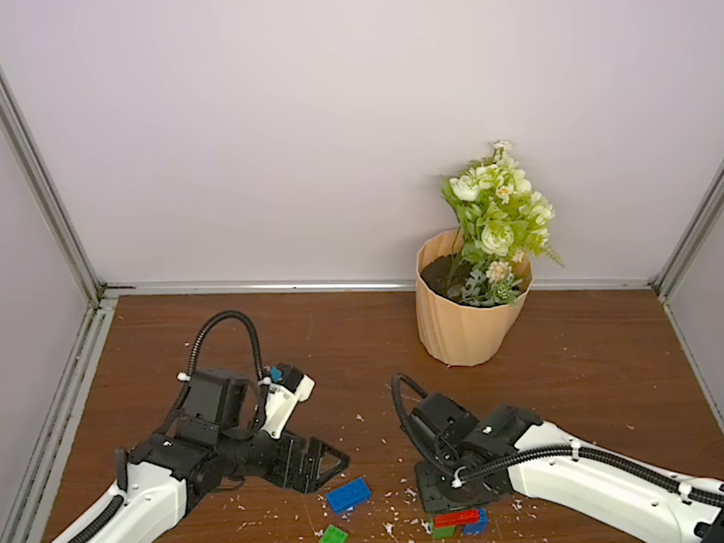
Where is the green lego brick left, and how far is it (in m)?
(334, 539), 0.884 m
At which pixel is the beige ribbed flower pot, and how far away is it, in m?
(456, 333), 1.003 m
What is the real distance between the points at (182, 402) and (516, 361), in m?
0.670
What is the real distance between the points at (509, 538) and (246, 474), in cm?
43.1
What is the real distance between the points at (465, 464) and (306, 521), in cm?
38.9
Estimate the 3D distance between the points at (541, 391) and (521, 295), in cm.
19.7
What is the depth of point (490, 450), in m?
0.595
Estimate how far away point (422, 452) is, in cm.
65.6
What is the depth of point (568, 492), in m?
0.549
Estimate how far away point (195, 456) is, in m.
0.614
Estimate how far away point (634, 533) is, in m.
0.516
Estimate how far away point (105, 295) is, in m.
1.270
